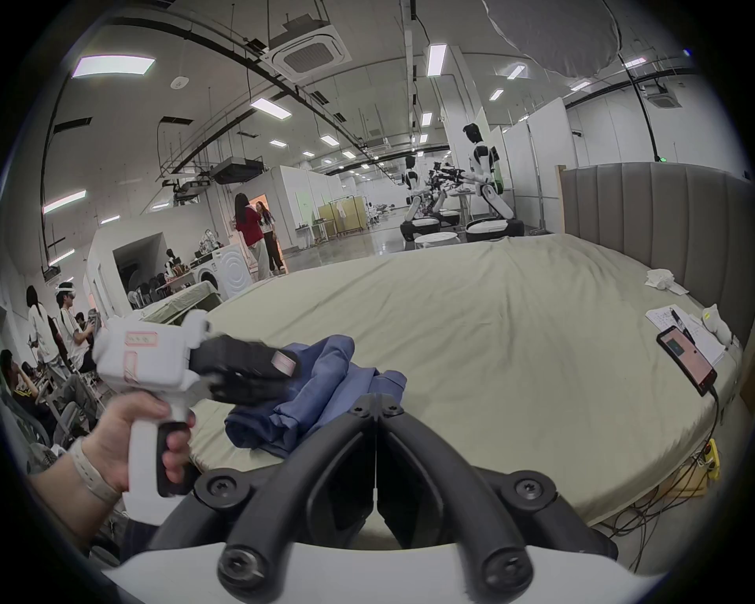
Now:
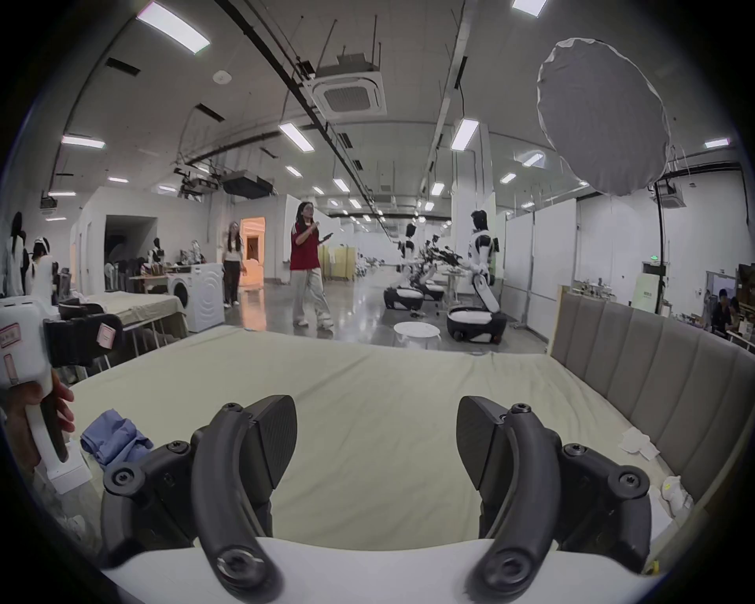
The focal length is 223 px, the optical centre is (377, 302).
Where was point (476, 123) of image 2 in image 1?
[444, 46]
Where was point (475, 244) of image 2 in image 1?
[474, 156]
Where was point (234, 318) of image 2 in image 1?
hidden
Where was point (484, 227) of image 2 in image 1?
[479, 139]
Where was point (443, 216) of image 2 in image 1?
[441, 146]
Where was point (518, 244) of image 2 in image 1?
[519, 153]
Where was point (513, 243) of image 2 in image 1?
[514, 153]
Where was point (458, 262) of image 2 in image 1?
[462, 176]
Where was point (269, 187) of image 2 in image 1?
[259, 165]
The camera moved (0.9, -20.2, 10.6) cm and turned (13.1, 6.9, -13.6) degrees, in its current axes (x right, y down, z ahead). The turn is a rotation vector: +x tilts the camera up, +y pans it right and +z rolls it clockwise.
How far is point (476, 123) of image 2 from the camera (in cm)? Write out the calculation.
Same point in image 1: (444, 46)
Lens distortion: too large to triangulate
Estimated depth ≈ 275.7 cm
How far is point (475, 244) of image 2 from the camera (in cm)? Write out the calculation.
Same point in image 1: (474, 156)
Lens distortion: too large to triangulate
Estimated depth ≈ 233.8 cm
